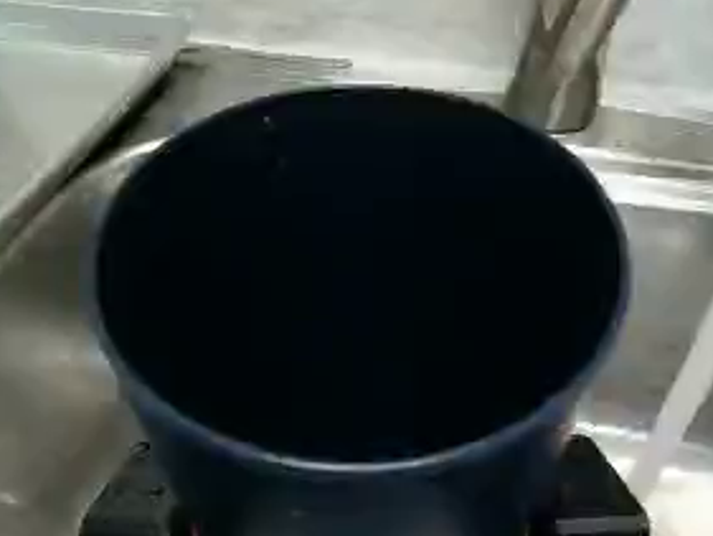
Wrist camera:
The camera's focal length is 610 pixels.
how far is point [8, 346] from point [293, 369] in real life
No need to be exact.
About 207 millimetres.

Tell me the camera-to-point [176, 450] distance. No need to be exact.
About 77 millimetres.

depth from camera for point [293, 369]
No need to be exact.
About 156 millimetres.

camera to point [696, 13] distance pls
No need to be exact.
About 385 millimetres.

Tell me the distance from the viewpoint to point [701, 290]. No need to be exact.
About 353 millimetres.

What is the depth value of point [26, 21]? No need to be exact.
About 454 millimetres.

